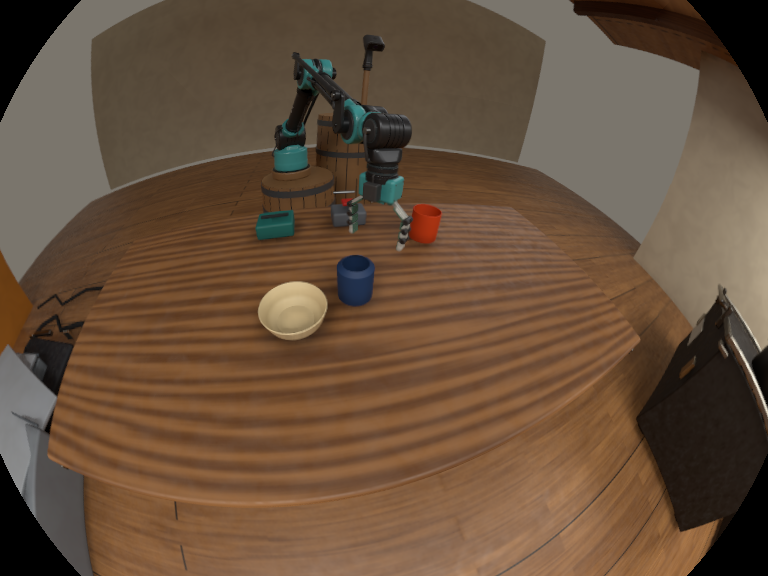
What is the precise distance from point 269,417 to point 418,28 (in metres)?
6.699

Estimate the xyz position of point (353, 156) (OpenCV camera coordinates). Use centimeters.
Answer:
(-16.3, -70.3, 121.5)

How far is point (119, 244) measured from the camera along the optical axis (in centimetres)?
176.0

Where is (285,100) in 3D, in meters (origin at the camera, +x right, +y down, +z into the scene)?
(-2.065, -3.931, 3.975)

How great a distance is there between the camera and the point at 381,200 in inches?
19.32

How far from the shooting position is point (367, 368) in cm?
44.4

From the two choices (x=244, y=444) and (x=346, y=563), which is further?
(x=346, y=563)

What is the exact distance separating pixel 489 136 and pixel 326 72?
275.20 inches

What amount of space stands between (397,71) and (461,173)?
9.605 feet

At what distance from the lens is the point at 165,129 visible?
3.263 m

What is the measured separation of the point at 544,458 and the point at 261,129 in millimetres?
6442

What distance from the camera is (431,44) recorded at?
3.707 m

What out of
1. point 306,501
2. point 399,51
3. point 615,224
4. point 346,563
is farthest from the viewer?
point 615,224

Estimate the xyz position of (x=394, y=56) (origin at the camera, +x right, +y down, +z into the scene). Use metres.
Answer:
(0.228, -5.017, 3.826)

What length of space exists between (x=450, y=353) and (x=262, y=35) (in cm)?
618.0

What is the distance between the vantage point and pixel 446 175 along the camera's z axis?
379.3 cm

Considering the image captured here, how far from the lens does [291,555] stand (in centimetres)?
52.0

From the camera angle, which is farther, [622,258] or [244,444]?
[622,258]

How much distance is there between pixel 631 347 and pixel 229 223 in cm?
144.9

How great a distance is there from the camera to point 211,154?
4.168 meters

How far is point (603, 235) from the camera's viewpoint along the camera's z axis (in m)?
3.231

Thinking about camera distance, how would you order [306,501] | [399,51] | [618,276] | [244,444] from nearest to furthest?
[306,501] → [244,444] → [618,276] → [399,51]

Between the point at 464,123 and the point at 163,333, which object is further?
the point at 464,123
